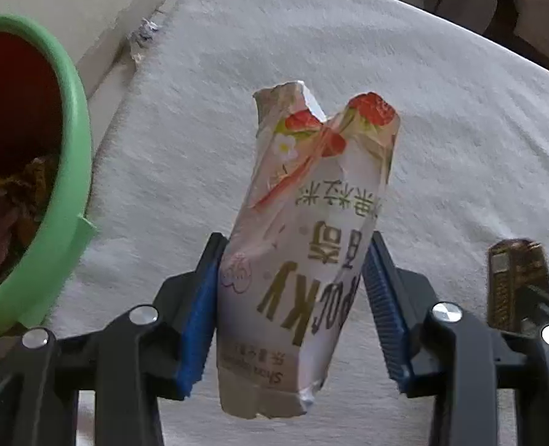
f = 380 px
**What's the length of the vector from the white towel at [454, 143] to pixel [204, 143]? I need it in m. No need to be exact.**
0.20 metres.

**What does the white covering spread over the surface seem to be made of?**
fabric

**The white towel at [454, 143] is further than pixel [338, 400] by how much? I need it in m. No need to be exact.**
0.08 metres.

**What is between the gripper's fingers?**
a pale wrapper with red strawberry pictures

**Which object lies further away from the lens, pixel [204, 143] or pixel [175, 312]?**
Pixel [204, 143].

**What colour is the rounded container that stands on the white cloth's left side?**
green

